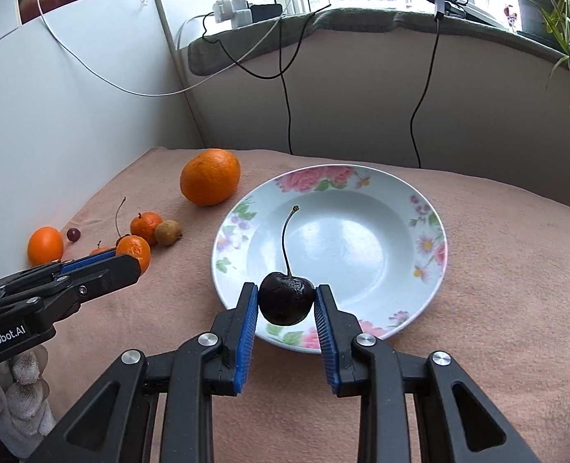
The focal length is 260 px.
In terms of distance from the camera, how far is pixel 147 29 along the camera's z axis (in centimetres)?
35.1

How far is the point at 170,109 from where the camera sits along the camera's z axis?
0.49 meters

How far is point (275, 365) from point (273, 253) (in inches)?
3.68

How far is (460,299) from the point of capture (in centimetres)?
15.3

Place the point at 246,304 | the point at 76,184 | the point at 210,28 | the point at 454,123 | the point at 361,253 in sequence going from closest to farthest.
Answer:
the point at 246,304 → the point at 361,253 → the point at 454,123 → the point at 76,184 → the point at 210,28

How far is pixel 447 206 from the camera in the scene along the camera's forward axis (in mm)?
219

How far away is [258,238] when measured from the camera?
0.22 metres

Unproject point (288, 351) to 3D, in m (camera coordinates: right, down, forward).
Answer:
(0.002, 0.080, 0.157)

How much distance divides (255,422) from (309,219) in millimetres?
175

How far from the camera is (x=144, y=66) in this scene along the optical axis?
1.276ft

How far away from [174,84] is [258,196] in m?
0.45

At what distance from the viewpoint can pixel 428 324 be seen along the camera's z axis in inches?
5.86

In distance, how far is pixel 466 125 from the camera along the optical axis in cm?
30.0

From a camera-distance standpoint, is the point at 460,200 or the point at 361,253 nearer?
the point at 361,253

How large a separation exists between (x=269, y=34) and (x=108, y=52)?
308mm

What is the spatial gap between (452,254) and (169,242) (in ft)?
0.89

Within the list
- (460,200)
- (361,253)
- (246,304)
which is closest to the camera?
(246,304)

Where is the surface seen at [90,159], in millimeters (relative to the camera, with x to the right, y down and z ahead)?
(-354, -129, 352)

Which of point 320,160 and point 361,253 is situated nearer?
point 361,253

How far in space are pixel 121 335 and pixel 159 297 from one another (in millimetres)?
54

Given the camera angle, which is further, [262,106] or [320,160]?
[262,106]

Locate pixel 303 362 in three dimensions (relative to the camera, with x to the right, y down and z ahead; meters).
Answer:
(0.012, 0.085, 0.150)

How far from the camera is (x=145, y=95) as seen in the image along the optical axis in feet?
1.35
